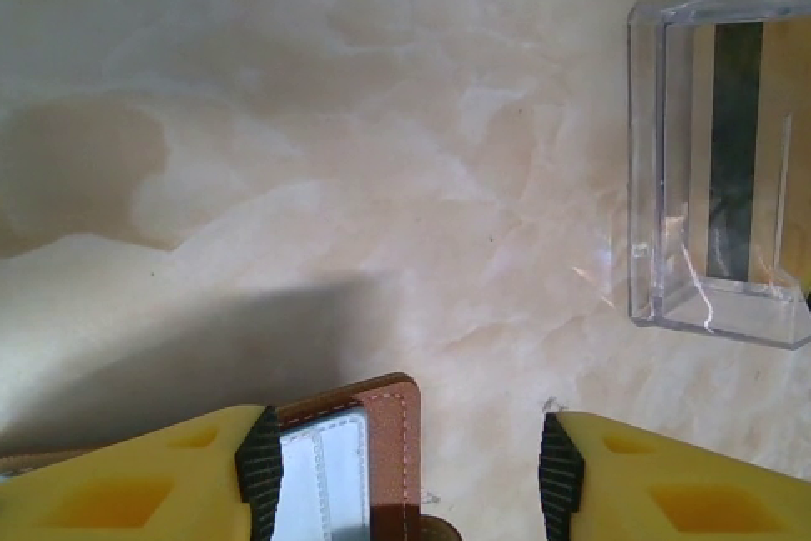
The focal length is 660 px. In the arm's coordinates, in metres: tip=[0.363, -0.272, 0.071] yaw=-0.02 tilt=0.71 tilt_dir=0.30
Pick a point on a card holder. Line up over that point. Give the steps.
Card holder: pixel (394, 463)
Spot straight below the gripper: (242, 316)
Offset right in the image ≈ 0.021 m
Offset up in the image ≈ -0.031 m
Image right, in the arm's axes = (cos(yaw), sin(yaw)) = (cos(-0.02), sin(-0.02)) = (1.000, -0.020)
Image up, in the arm's axes = (-sin(yaw), cos(yaw)) = (0.020, 1.000)
Move = offset right × image right + offset up × image up = 0.021 × (1.000, -0.020) + (-0.031) × (0.020, 1.000) = (0.020, -0.031) m
Target = tip + move = (0.363, -0.272) + (0.020, -0.031) = (0.383, -0.303) m
Distance to move = √(0.020² + (-0.031)²) = 0.037 m
Lined up to begin with (within 0.02 m)? 0.037 ≥ 0.02, so no
